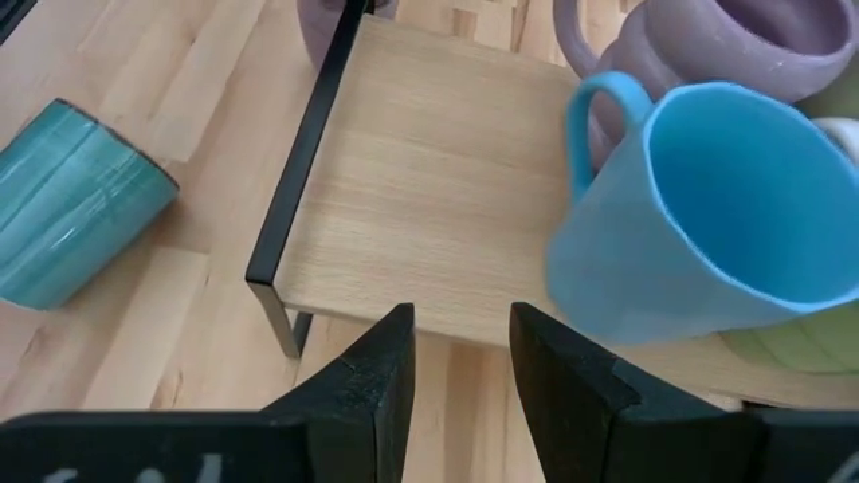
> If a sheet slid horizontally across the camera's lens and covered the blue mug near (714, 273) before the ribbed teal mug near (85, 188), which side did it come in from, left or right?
right
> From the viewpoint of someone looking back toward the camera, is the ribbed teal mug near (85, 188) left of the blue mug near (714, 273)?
no
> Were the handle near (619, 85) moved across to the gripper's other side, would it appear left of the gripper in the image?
yes
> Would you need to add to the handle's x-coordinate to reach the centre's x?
no
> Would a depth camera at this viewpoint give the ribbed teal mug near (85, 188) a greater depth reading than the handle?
yes
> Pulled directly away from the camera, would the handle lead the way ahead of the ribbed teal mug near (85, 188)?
no
